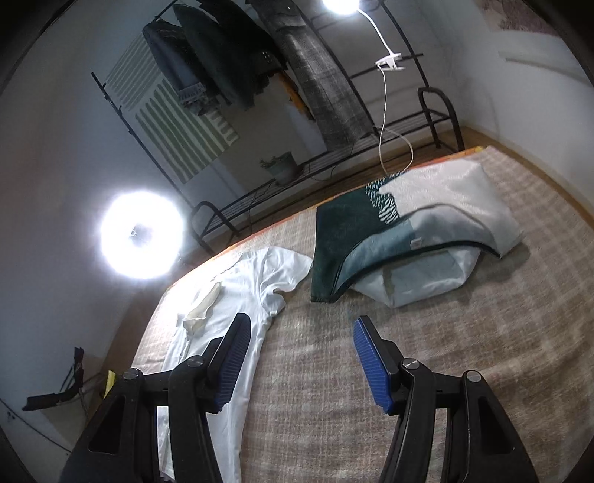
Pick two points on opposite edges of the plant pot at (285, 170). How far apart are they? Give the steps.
True size ≈ 13.0 cm
Edges: (274, 178), (295, 161)
Apparent size = √((295 - 274)² + (178 - 161)²) = 27 px
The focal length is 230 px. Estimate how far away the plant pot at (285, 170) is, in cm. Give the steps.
Distance from the camera = focal length × true size / apparent size = 230 × 13.0 / 27 = 110.7 cm
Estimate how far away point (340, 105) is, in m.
0.668
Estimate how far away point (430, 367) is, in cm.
17.4
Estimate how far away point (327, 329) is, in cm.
27.4
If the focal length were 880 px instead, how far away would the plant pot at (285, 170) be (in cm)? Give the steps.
Distance from the camera = focal length × true size / apparent size = 880 × 13.0 / 27 = 423.7 cm
